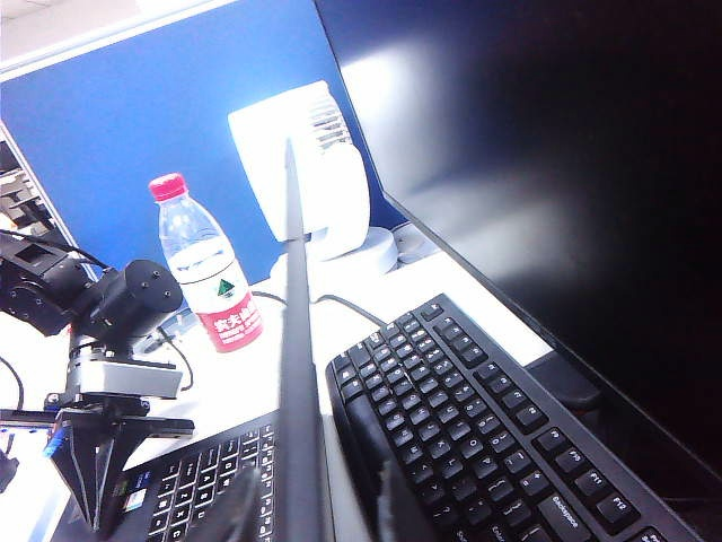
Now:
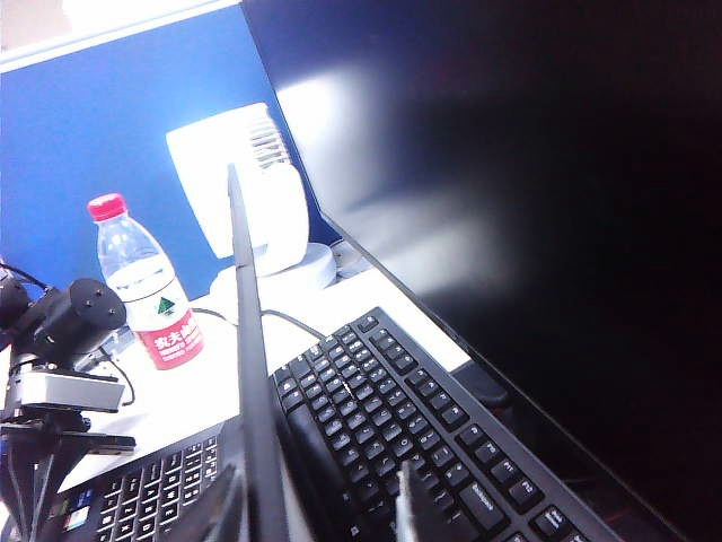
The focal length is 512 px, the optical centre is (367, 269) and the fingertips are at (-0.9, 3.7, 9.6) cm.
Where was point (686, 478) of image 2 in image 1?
out of view
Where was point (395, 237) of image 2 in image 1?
[465, 219]
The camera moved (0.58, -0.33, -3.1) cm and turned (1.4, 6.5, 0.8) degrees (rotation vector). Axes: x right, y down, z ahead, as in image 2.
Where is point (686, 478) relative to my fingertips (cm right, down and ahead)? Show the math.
In image 1: out of view, so can't triangulate
Depth: about 15.1 cm
Right of the camera = (x - centre x) * depth / focal length = (686 - 367) * 15.1 / 512 = 9.4 cm
Down from the camera = (y - centre y) * depth / focal length = (478 - 269) * 15.1 / 512 = 6.2 cm
Offset = (right, down, depth) - fingertips = (9.4, 6.2, 15.1) - (-0.9, 3.7, 9.6) = (10.3, 2.5, 5.5) cm
If I closed now, would that point be between the fingertips? no
